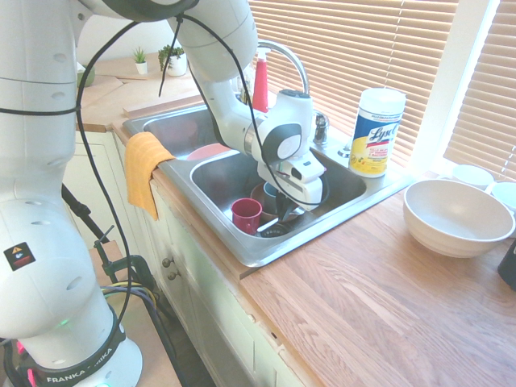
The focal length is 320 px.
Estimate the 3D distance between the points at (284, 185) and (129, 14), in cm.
54.2
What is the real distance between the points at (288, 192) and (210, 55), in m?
0.415
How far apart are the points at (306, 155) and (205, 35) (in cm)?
38.3
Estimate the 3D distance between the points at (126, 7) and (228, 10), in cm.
14.8
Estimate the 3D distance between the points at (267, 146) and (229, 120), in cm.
10.7
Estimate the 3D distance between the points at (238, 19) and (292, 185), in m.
0.418
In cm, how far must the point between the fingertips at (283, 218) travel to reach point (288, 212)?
3.1
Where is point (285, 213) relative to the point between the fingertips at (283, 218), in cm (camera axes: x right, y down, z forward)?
0.4, -1.5, -3.0
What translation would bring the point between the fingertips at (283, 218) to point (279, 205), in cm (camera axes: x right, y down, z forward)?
-1.3, -3.6, -2.7
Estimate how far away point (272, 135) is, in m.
0.592
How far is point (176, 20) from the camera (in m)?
0.388
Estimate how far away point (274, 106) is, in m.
0.630
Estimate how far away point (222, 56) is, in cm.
42.4
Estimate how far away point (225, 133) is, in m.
0.652
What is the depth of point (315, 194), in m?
0.715
